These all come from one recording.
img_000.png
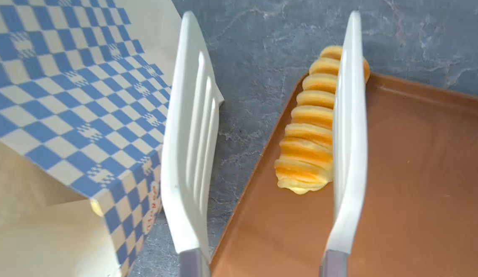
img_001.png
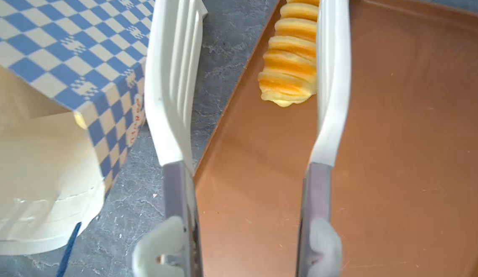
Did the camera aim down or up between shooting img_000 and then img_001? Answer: down
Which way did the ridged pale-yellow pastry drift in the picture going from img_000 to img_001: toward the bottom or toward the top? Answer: toward the top
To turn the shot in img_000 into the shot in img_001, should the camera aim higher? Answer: no
